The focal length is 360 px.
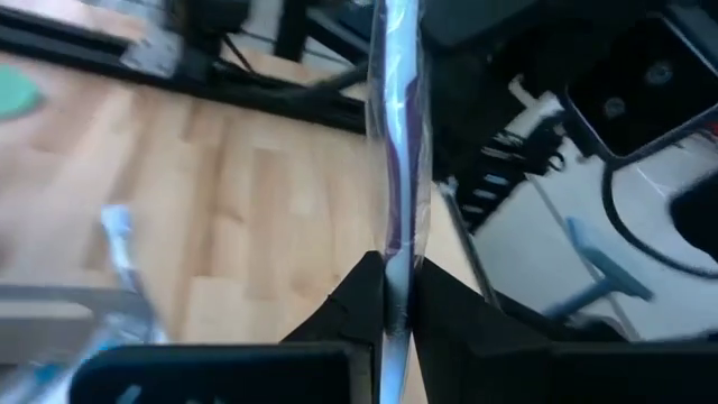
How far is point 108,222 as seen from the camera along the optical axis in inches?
12.38

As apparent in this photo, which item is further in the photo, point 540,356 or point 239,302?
point 239,302

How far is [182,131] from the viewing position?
437 mm

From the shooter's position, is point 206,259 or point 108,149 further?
point 108,149

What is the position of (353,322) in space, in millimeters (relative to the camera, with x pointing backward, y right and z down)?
(-65, -1, 21)

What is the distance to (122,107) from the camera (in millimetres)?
427

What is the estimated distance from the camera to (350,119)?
0.566 metres

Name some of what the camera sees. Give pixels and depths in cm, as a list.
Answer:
- wrapped toothbrush [399, 146]: 8.5 cm

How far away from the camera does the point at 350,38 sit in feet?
2.227

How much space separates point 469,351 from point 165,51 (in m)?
0.570

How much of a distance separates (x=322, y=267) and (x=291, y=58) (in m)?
0.574

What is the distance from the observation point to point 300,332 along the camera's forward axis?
6.3 centimetres

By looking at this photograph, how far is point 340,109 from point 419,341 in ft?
1.709

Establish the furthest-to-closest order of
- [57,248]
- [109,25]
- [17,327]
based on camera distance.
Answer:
[109,25], [57,248], [17,327]

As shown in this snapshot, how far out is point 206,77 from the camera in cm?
48.5

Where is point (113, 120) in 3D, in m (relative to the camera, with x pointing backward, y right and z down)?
(-0.409, -0.282, -0.096)

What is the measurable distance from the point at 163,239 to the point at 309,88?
0.973 feet

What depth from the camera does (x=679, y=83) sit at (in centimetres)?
13.4
